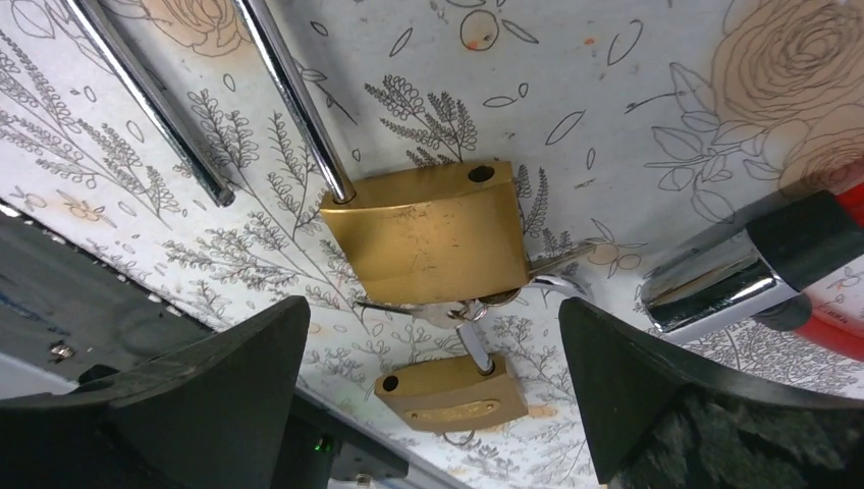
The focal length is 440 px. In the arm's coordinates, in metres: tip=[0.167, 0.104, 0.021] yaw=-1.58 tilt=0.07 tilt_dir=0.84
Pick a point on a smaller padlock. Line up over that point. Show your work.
Smaller padlock: at (451, 391)
Where the gripper would land: (434, 298)
Gap right in the image ~ 0.008 m
Gap up in the image ~ -0.076 m
Image right, in the arm's axes = (cos(yaw), sin(yaw)) = (cos(-1.58), sin(-1.58)) = (-0.009, -1.000)
Image up, in the arm's axes = (-sin(yaw), cos(yaw)) = (1.000, -0.009)
Move = gap right * image right + gap up * image up = 0.008 * (-0.009, -1.000) + (-0.076) * (1.000, -0.009) = (-0.076, -0.007) m
New position = tip + move = (0.167, 0.104) + (-0.076, -0.007) = (0.091, 0.097) m
Length of the move = sqrt((-0.076)**2 + (-0.007)**2) = 0.076 m
Lined up to begin with (within 0.02 m)? 0.076 >= 0.02, so no
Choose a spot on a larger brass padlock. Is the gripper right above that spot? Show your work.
Larger brass padlock: at (428, 229)
Where the gripper would land: (434, 298)
Gap right in the image ~ -0.001 m
Gap up in the image ~ 0.033 m
Image right, in the arm's axes = (cos(yaw), sin(yaw)) = (cos(-1.58), sin(-1.58)) = (-0.009, -1.000)
Image up, in the arm's axes = (-sin(yaw), cos(yaw)) = (1.000, -0.009)
Move = gap right * image right + gap up * image up = -0.001 * (-0.009, -1.000) + 0.033 * (1.000, -0.009) = (0.033, 0.001) m
New position = tip + move = (0.167, 0.104) + (0.033, 0.001) = (0.200, 0.105) m
Length of the move = sqrt(0.033**2 + 0.001**2) = 0.033 m
Lined up (within 0.02 m)? 0.033 >= 0.02, so no
